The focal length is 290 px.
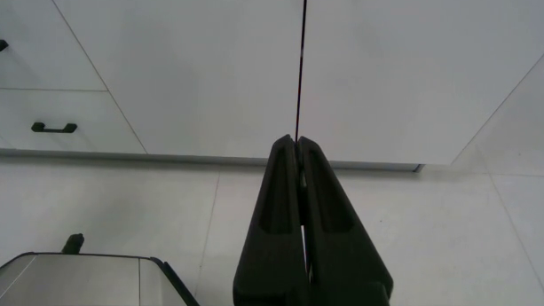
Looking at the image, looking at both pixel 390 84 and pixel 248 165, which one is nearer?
pixel 390 84

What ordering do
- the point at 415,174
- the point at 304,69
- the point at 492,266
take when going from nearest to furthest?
the point at 304,69 → the point at 492,266 → the point at 415,174

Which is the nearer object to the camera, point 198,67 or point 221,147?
point 198,67

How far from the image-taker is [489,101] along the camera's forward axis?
528 mm

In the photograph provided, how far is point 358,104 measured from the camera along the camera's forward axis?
54.8 centimetres

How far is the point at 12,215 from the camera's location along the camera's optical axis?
2.435ft

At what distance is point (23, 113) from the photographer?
2.107 feet

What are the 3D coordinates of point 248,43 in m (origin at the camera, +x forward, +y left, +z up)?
(0.465, 0.036, 0.174)

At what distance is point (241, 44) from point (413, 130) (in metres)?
0.385

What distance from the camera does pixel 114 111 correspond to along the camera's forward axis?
2.002 ft

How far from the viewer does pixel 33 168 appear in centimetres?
82.8

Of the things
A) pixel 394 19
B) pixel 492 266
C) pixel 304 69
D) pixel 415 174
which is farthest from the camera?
pixel 415 174

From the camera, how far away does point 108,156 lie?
2.737 ft

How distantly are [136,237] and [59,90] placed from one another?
358 mm

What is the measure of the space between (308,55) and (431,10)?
18.5cm

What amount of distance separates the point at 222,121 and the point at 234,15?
0.752 feet

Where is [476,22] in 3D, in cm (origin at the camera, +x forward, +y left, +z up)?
(41.6, -29.8, 19.0)

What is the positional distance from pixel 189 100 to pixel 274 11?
243mm

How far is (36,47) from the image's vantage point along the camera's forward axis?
50.4cm

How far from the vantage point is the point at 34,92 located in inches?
23.17

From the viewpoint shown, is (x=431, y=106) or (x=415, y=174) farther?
(x=415, y=174)

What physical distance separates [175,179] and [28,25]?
442 mm

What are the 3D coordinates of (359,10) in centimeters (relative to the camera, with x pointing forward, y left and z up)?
(41.2, -12.6, 20.4)
